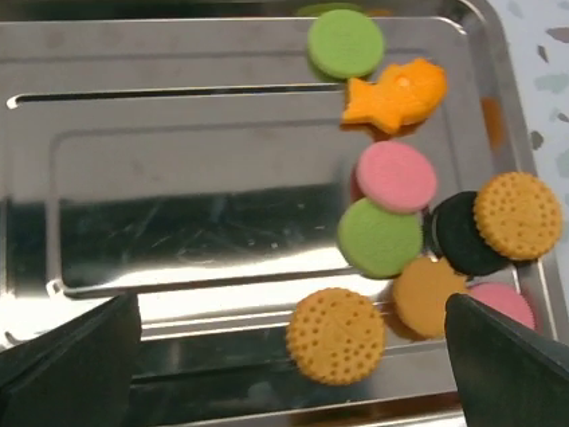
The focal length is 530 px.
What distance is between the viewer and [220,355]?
255mm

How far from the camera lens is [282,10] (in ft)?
1.031

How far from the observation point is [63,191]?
27.1 cm

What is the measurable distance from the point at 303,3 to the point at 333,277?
0.161 meters

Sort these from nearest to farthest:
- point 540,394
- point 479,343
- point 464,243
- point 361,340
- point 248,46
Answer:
point 540,394 < point 479,343 < point 361,340 < point 464,243 < point 248,46

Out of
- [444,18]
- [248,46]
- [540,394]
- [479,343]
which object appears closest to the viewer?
[540,394]

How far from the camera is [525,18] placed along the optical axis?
1.116ft

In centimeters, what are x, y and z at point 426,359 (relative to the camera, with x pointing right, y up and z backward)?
(7.3, -7.5, -26.6)

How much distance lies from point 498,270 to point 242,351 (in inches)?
5.53

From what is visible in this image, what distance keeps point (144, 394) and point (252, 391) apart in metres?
0.051

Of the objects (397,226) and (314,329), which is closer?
(314,329)

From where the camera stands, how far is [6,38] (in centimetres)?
29.2

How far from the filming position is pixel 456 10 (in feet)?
1.071

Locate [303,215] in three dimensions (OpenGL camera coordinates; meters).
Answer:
(0.010, -0.001, -0.281)

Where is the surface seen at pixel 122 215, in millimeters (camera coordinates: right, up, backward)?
(-82, -1, -270)

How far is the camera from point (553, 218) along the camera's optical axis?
0.898ft

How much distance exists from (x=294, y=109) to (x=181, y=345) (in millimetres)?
141

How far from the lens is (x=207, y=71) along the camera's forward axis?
11.81 inches

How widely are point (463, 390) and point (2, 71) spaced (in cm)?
27.7

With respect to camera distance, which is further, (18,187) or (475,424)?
(18,187)

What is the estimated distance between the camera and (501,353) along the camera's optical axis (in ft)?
0.350

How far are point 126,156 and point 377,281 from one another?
0.147 metres

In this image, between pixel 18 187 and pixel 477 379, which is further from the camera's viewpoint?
pixel 18 187
